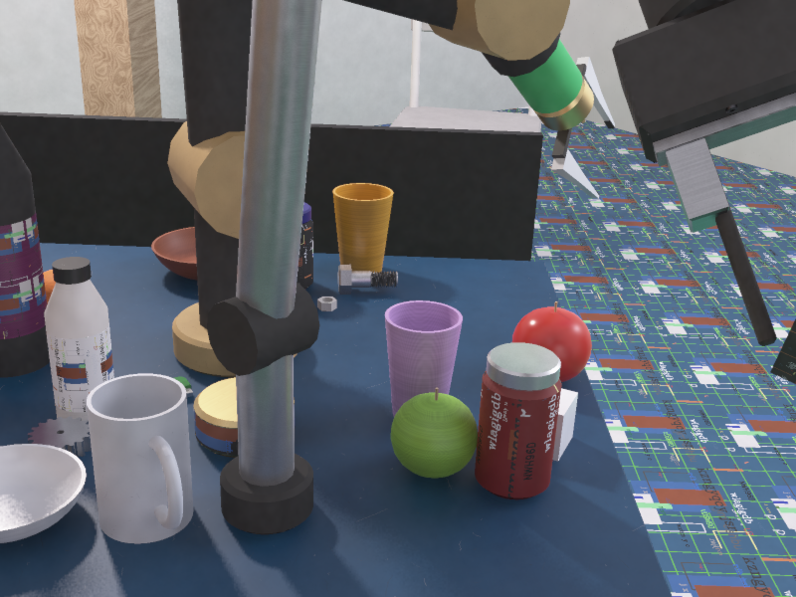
Quick one: depth of the nut at pixel x=326, y=303 in cm? Number only.
104.8

With the mug at pixel x=140, y=457 as zero, what's the depth of the cup at pixel x=362, y=224 in cm? Number only.
47.3

What distance is pixel x=231, y=39 from the camera at in cm? Number only.
79.8

Let me know the depth of pixel x=313, y=577. I need it in cm. Number only.
64.1

How far off is the gear at pixel x=63, y=435 from whoever took this picture in cm? Number only.
76.9

